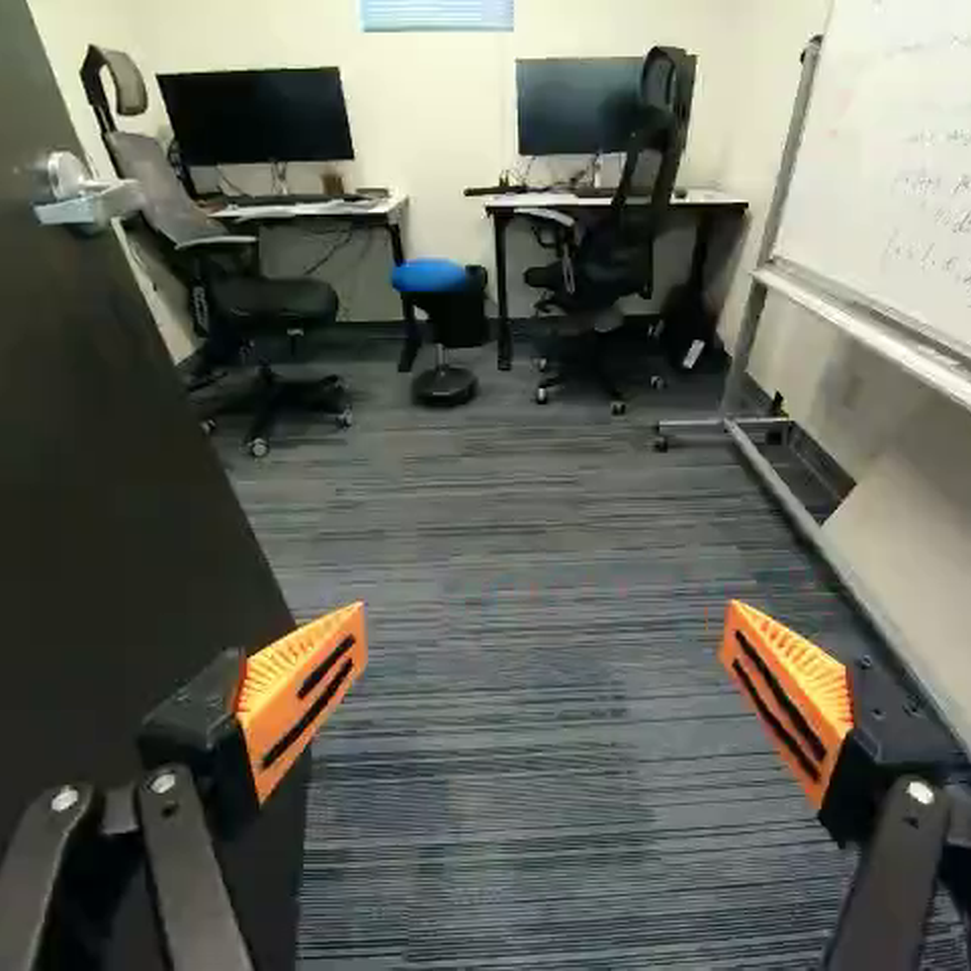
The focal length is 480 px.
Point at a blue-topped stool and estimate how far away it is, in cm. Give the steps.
Location: (444, 288)
Edge pixels: (439, 259), (439, 405)
Span in the image = 405 - 259 = 146 px
Physical span: about 61.5 cm
Depth = focal length * physical span / span in the image = 480 * 61.5 / 146 = 202.2 cm
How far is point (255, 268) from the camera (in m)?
2.074
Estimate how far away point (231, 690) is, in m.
0.128
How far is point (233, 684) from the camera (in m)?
0.131
